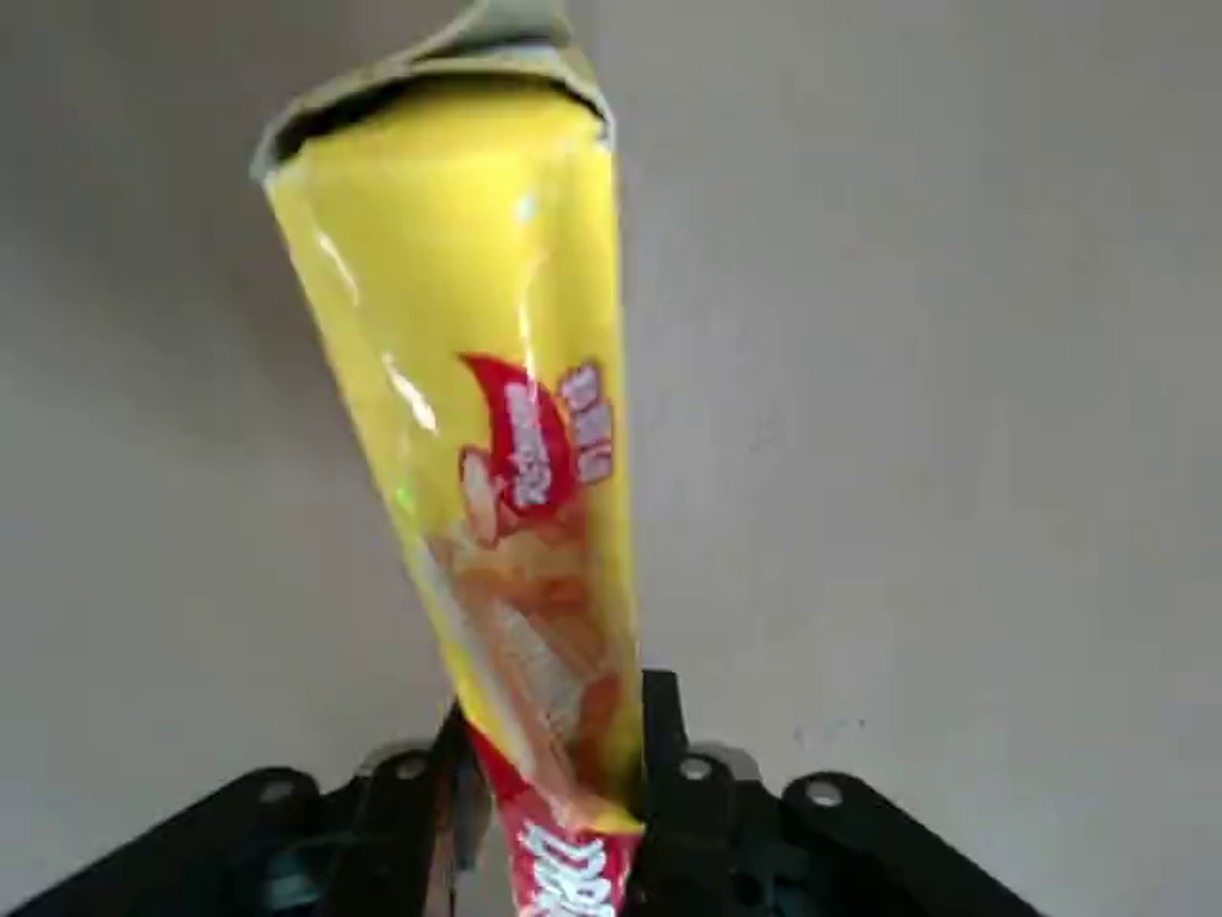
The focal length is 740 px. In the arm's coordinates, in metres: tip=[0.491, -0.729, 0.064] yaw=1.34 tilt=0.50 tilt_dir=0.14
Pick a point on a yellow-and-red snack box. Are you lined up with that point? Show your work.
Yellow-and-red snack box: pixel (543, 459)
Where the gripper would land: (575, 709)
Error right in the image ≈ -0.004 m
Error up in the image ≈ 0.084 m
Image right, in the arm's axes = (cos(yaw), sin(yaw)) = (cos(1.34), sin(1.34)) = (0.229, 0.973)
Image up, in the arm's axes = (-sin(yaw), cos(yaw)) = (-0.973, 0.229)
Move = error right × image right + error up × image up = -0.004 × (0.229, 0.973) + 0.084 × (-0.973, 0.229) = (-0.083, 0.015) m
Goal = tip + move = (0.491, -0.729) + (-0.083, 0.015) = (0.408, -0.714) m
Length of the move = √((-0.083)² + 0.015²) = 0.084 m
Lined up (within 0.02 m)? 0.084 ≥ 0.02, so no
